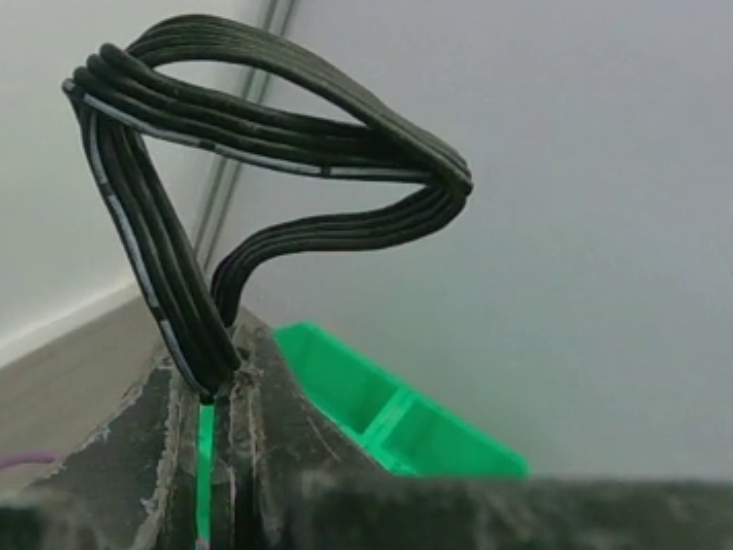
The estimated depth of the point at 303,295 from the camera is 115.7 centimetres.
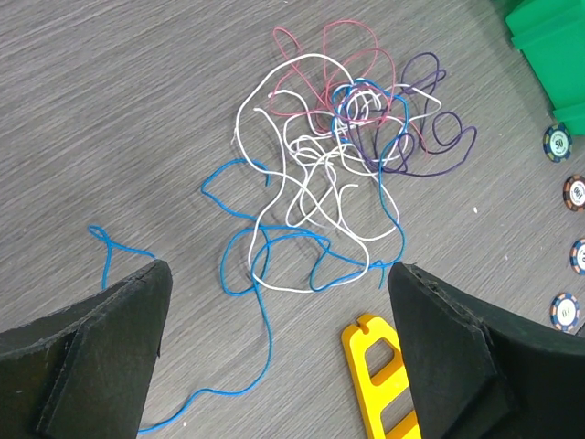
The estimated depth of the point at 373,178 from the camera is 34.2 centimetres.
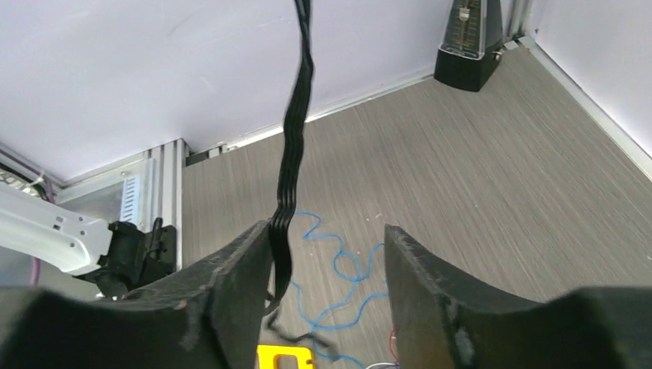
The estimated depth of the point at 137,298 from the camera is 7.1 centimetres.
